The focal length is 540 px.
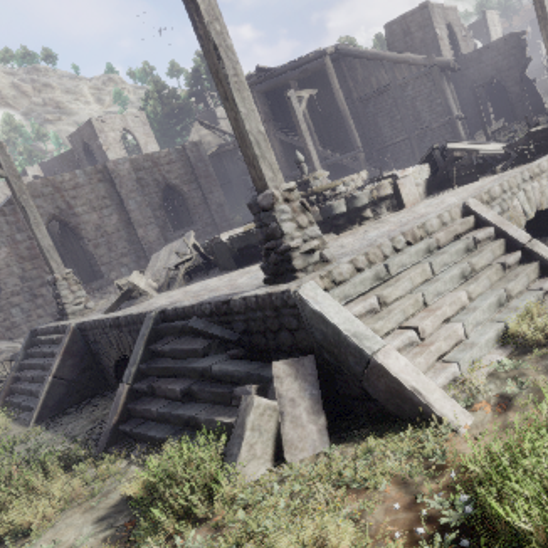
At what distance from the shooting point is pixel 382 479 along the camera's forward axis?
182 inches

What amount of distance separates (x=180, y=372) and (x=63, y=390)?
571 cm

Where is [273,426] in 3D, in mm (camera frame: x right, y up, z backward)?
(28, -1649, -5867)

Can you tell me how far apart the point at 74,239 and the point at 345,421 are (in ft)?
93.0

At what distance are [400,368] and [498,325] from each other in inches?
68.7

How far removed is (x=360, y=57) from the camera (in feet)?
99.7

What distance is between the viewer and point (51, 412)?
12316mm

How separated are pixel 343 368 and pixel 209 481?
1.81m

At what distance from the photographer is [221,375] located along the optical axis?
6.96 metres

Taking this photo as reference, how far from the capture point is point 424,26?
133 feet

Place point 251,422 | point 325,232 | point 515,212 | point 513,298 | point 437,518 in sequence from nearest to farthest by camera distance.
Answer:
point 437,518 → point 251,422 → point 513,298 → point 515,212 → point 325,232

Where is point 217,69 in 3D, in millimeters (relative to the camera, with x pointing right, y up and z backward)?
(-641, 2569, -7130)

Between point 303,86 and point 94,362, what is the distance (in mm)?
24235

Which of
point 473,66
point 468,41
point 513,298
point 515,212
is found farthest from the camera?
point 468,41

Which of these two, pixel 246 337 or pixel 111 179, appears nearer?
pixel 246 337

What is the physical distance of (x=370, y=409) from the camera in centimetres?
592

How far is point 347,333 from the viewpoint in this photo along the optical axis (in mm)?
5762

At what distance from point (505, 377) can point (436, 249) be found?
2.47 meters

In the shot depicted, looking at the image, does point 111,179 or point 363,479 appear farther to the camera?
point 111,179

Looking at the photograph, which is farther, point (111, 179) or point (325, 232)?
point (111, 179)

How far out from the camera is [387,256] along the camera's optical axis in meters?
7.13

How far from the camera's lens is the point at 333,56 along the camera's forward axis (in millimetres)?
31024

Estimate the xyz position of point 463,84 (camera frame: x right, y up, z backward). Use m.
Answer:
(15.11, 15.03, -41.15)
